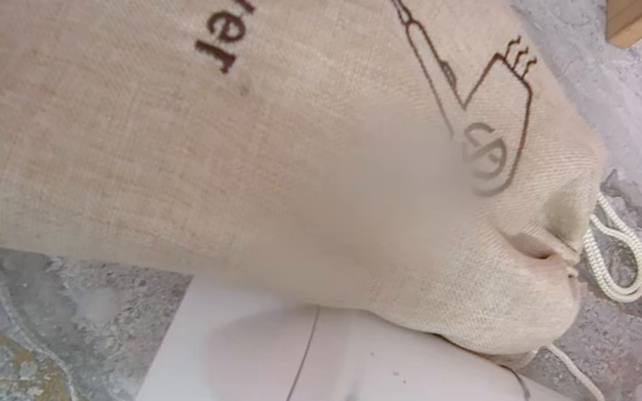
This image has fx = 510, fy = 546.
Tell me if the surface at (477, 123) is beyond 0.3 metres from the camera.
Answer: no
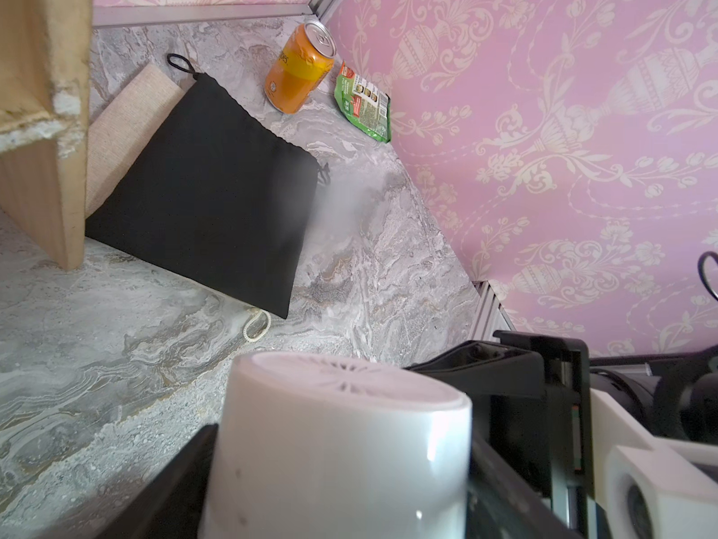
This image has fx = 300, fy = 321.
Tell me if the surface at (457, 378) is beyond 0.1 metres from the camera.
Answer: yes
